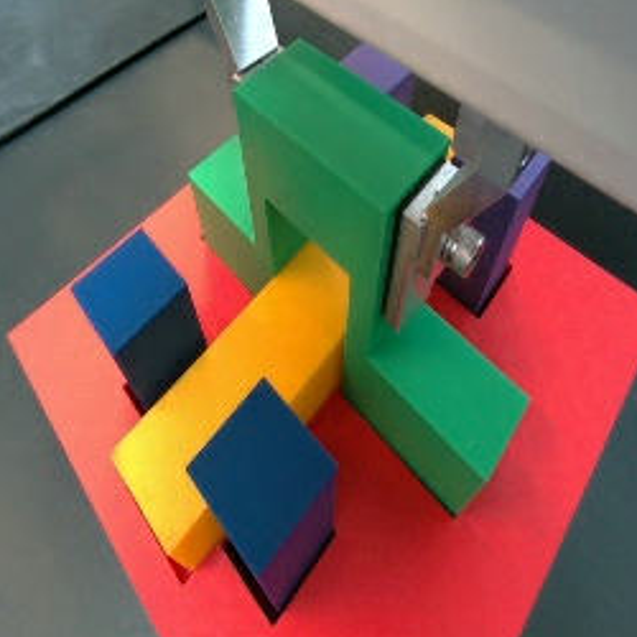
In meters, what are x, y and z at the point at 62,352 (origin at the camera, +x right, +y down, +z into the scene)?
(-0.125, 0.013, 0.190)

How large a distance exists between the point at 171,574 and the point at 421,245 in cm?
12.7

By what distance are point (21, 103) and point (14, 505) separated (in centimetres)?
27.9

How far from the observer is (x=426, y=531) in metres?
0.153

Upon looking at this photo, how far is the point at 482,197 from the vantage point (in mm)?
100

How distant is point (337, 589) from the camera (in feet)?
0.474

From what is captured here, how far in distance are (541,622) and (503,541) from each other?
2.64 inches

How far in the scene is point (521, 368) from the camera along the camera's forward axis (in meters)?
0.182

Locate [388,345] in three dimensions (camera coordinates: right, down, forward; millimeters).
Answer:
(26, 8, 150)

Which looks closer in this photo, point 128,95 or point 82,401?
point 82,401

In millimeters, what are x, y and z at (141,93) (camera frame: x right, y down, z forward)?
(-169, -162, 374)

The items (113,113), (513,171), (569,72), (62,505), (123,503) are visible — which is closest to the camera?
(569,72)

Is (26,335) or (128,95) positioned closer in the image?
(26,335)

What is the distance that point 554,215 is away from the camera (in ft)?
0.917

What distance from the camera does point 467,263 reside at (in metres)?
0.106

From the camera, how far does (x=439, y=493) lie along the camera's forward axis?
15.4 centimetres

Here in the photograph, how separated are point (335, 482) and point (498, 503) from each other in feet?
0.262

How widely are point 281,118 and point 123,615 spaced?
0.616 ft

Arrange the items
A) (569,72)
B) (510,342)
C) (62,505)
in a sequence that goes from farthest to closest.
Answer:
(62,505) > (510,342) > (569,72)

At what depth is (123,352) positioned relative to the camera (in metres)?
0.130

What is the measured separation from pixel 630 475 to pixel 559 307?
3.39 inches

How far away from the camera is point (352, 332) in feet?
0.477

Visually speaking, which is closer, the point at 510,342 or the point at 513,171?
the point at 513,171
